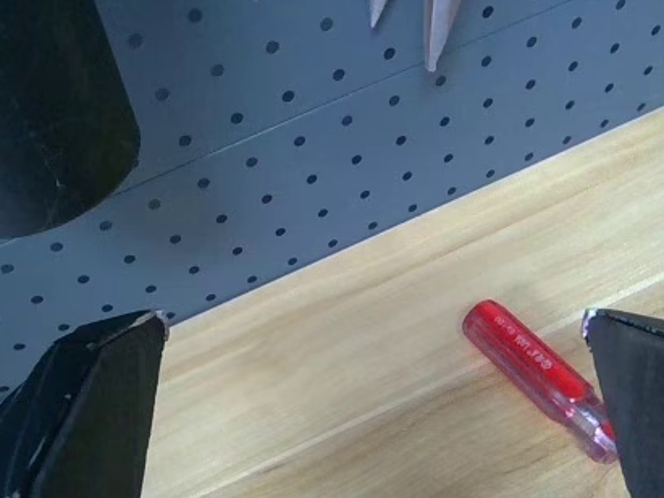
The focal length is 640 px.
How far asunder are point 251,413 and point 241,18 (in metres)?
0.179

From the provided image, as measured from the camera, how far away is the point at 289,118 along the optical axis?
29.1 centimetres

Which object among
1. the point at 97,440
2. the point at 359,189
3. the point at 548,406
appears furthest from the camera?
the point at 359,189

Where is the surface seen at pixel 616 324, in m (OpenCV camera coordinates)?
(0.044, 0.012, 0.099)

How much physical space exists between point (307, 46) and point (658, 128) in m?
0.232

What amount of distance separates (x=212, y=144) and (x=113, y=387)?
21.6cm

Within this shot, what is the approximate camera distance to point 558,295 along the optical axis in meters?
0.318

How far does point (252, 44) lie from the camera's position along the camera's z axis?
0.257 metres

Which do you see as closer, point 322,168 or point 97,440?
point 97,440

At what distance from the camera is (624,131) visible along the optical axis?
38.4 cm

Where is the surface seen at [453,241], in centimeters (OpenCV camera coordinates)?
(6.7, -0.4, 35.5)

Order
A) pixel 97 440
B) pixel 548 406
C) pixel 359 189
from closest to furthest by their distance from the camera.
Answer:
pixel 97 440 → pixel 548 406 → pixel 359 189

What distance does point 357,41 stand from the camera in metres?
0.275

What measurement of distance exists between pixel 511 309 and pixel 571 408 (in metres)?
0.068

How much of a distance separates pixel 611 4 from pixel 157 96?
0.226 meters

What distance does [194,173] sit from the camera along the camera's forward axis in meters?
0.292

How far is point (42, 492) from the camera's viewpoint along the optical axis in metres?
0.061

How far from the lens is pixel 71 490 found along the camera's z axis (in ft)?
0.217

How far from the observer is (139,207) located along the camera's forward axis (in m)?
0.290

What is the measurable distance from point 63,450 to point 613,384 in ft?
0.262

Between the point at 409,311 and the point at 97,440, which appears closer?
the point at 97,440

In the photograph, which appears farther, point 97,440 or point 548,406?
point 548,406

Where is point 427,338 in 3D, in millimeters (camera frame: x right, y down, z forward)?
(47, 45, 316)
